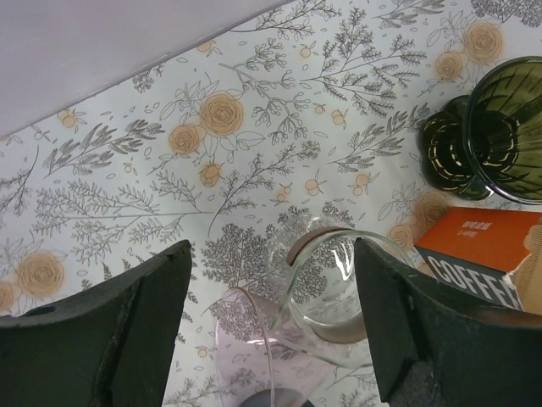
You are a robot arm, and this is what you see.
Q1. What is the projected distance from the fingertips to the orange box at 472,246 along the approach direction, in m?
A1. 0.045 m from the fingertips.

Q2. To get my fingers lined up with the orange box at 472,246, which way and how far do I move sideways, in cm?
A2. From here, 14.0 cm to the right.

